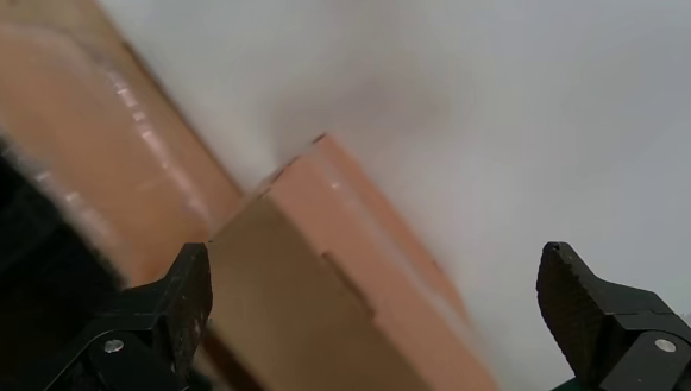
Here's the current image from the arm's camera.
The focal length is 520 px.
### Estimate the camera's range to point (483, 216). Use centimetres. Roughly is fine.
46cm

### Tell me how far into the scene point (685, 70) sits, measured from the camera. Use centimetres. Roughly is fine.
42cm

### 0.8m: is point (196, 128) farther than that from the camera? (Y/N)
N

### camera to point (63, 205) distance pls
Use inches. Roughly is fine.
9in

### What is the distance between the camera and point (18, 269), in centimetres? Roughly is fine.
40cm

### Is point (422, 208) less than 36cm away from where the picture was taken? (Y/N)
N

